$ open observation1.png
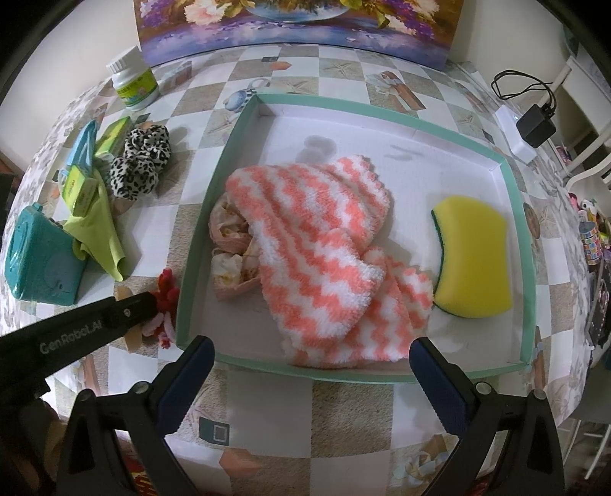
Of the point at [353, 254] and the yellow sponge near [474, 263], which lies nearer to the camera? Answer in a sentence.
Of the point at [353, 254] and the yellow sponge near [474, 263], the shallower in depth is the point at [353, 254].
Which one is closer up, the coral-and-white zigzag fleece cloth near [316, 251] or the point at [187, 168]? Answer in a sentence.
The nearer to the camera, of the coral-and-white zigzag fleece cloth near [316, 251] and the point at [187, 168], is the coral-and-white zigzag fleece cloth near [316, 251].
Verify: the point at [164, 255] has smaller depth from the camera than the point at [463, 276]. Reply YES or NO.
NO
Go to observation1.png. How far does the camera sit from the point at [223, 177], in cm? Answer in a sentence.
The camera's distance to the point at [223, 177] comes out to 16.9 centimetres.
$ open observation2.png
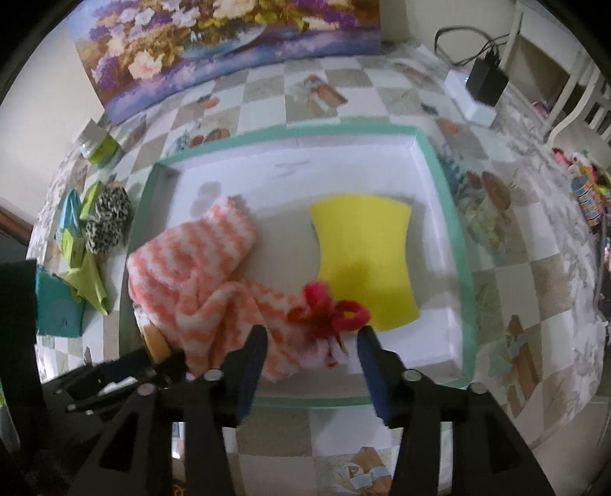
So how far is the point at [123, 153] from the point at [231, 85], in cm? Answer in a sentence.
The point at [231, 85] lies at a distance from the point at [123, 153] of about 22.4 centimetres.
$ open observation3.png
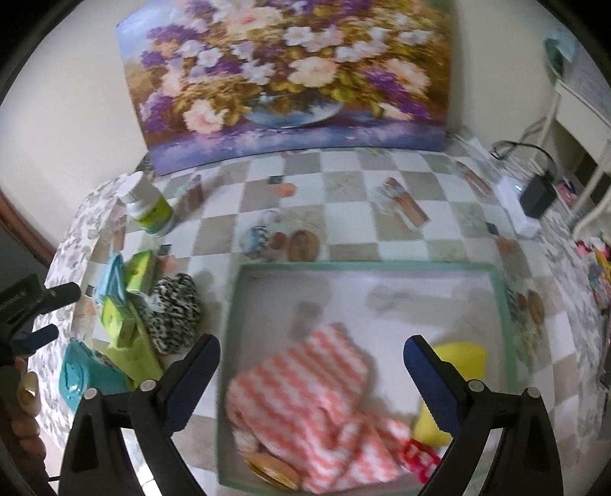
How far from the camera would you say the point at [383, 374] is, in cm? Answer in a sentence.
Looking through the camera, the point at [383, 374] is about 20.4 centimetres away.
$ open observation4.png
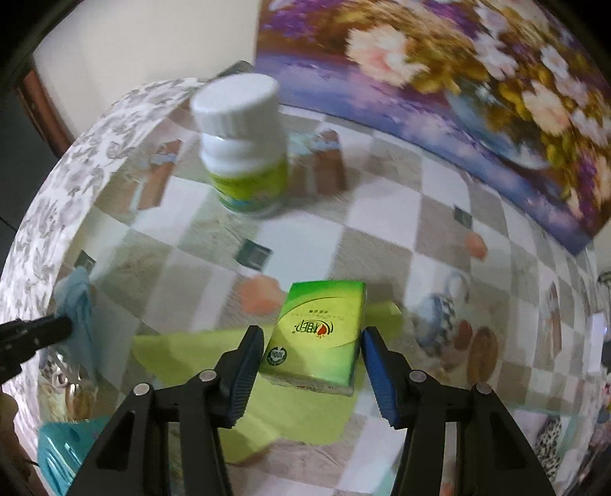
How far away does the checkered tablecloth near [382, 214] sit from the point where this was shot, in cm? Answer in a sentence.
Along the camera's viewing axis, the checkered tablecloth near [382, 214] is 19.4 centimetres out.
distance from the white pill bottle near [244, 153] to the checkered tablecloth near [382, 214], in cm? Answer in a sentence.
The segment joining the white pill bottle near [244, 153] and the checkered tablecloth near [382, 214] has a length of 12.7 centimetres.
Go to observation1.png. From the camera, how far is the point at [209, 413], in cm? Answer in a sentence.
Seen from the camera, the point at [209, 413] lies at a depth of 13.9 centimetres.
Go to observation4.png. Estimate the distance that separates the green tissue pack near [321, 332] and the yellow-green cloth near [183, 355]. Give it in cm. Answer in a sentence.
The Euclidean distance from the green tissue pack near [321, 332] to the yellow-green cloth near [183, 355] measures 10.5 centimetres.
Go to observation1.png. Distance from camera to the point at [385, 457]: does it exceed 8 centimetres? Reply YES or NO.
YES
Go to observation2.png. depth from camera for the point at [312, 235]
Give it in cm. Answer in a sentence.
The camera's distance to the point at [312, 235] comes out to 19.5 centimetres.
